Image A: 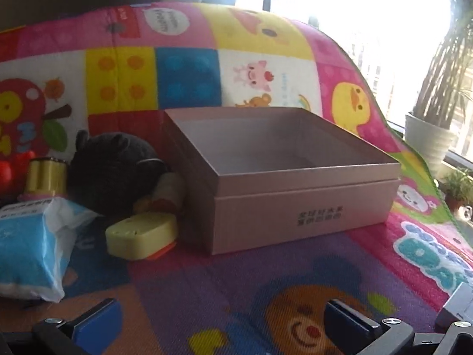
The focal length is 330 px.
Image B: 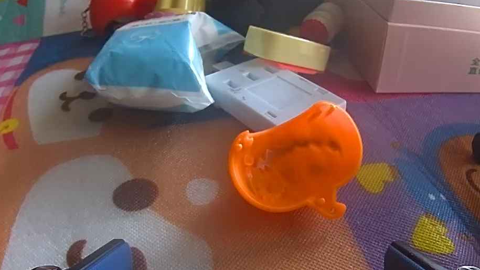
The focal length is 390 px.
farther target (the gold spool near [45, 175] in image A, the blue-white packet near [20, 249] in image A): gold spool
